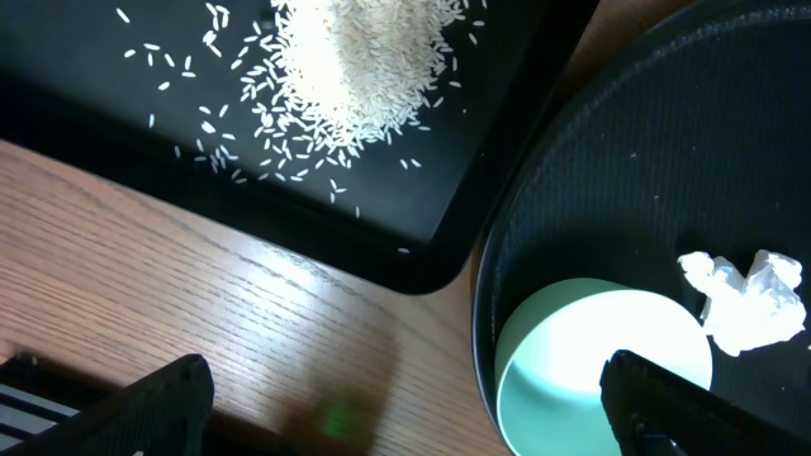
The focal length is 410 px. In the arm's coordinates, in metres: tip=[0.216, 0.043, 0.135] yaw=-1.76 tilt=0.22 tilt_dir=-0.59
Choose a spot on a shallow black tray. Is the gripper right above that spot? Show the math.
Shallow black tray: pixel (80, 95)
Spot straight below the gripper: (384, 222)
Gap right in the image ≈ -0.153 m
Gap up in the image ≈ 0.066 m
Image right, in the arm's axes = (cos(yaw), sin(yaw)) = (cos(-1.76), sin(-1.76)) = (-0.188, -0.982)
Image up, in the arm's axes = (-sin(yaw), cos(yaw)) = (0.982, -0.188)
Move = gap right * image right + gap up * image up = -0.153 * (-0.188, -0.982) + 0.066 * (0.982, -0.188) = (0.094, 0.138) m
New position = tip + move = (0.216, 0.043) + (0.094, 0.138) = (0.310, 0.181) m
Length of the move = sqrt(0.094^2 + 0.138^2) = 0.167 m
Lined up (within 0.02 m)? 0.167 >= 0.02, so no
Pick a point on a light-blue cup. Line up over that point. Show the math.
Light-blue cup: pixel (589, 317)
Spot straight below the gripper: (384, 222)
Gap right in the image ≈ 0.126 m
Gap up in the image ≈ -0.059 m
Image right, in the arm's axes = (cos(yaw), sin(yaw)) = (cos(-1.76), sin(-1.76)) = (-0.188, -0.982)
Image up, in the arm's axes = (-sin(yaw), cos(yaw)) = (0.982, -0.188)
Move = gap right * image right + gap up * image up = 0.126 * (-0.188, -0.982) + (-0.059) * (0.982, -0.188) = (-0.082, -0.113) m
New position = tip + move = (0.216, 0.043) + (-0.082, -0.113) = (0.134, -0.070) m
Length of the move = sqrt((-0.082)^2 + (-0.113)^2) = 0.140 m
Lined up before the move (within 0.02 m)? 0.140 >= 0.02, so no
